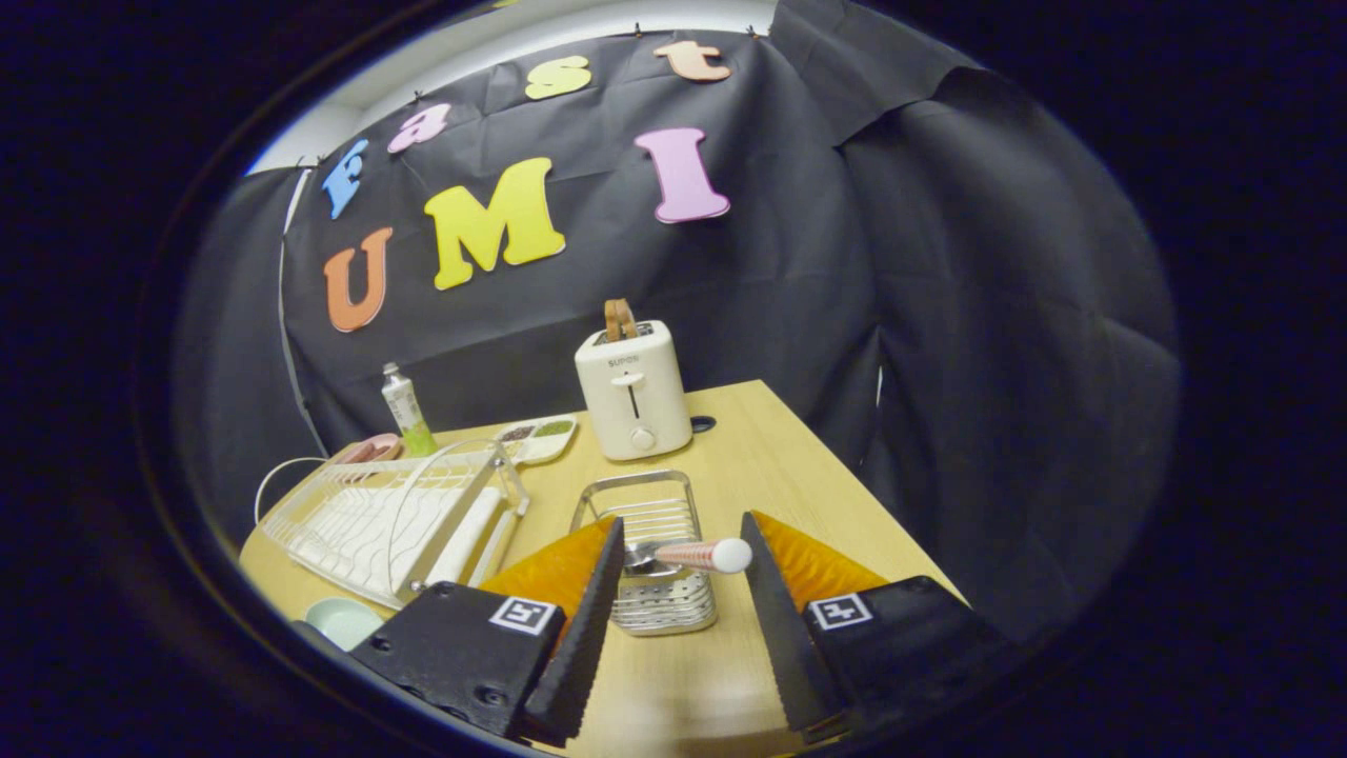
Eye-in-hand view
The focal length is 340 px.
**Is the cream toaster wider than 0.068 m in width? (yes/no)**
yes

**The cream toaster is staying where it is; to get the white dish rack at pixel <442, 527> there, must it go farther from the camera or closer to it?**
farther

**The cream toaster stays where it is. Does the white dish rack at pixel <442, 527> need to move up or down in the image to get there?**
up

